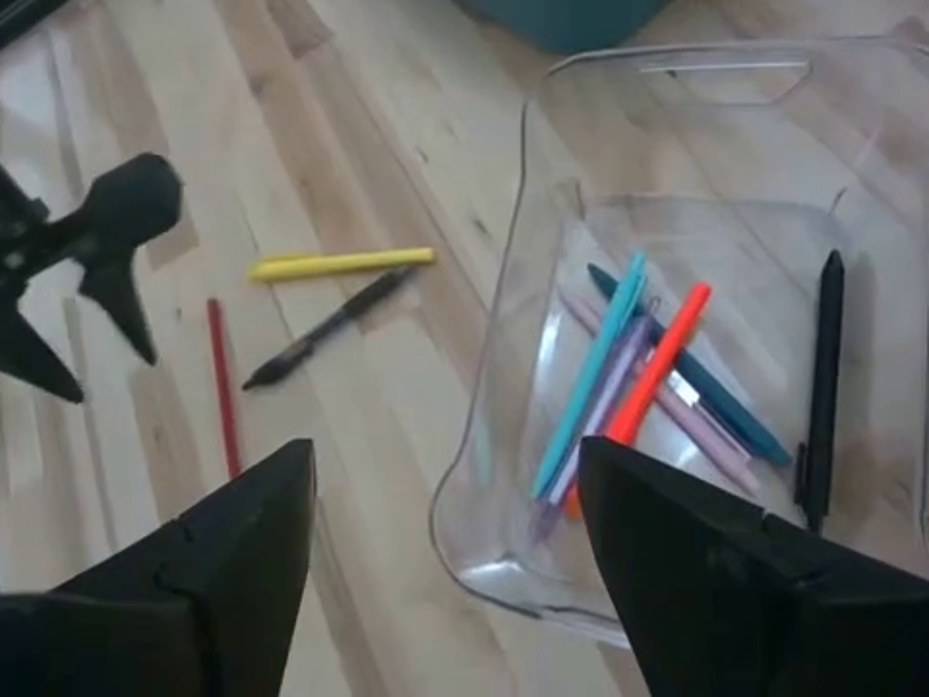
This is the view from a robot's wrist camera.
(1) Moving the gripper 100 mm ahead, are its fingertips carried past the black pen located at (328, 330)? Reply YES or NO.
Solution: NO
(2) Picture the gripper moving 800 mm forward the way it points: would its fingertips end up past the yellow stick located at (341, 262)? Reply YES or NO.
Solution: YES
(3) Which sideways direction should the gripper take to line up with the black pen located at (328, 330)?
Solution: Left
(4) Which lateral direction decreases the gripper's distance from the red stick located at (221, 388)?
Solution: Left
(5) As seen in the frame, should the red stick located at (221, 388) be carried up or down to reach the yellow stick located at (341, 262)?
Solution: Up
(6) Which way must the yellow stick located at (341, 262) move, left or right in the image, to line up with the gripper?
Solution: Right
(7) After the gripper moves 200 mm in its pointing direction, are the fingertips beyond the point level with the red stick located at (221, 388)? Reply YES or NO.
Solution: NO
